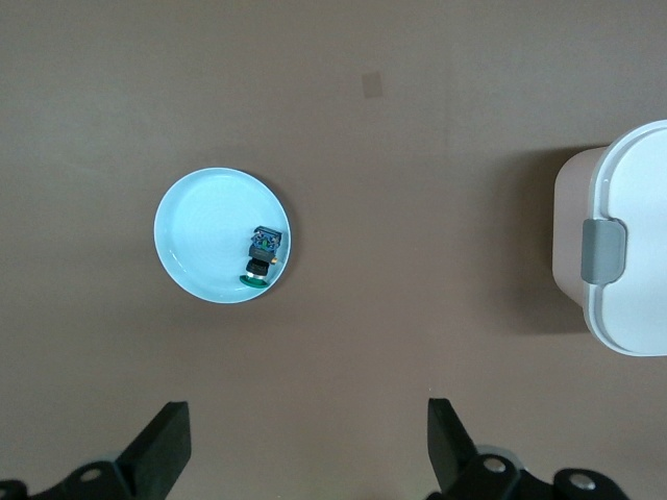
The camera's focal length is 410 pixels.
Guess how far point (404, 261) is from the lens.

55.3 centimeters

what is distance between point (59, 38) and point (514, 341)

72.5 centimeters

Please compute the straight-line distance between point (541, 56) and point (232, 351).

56.7 centimeters

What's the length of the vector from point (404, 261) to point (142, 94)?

40.9 centimeters

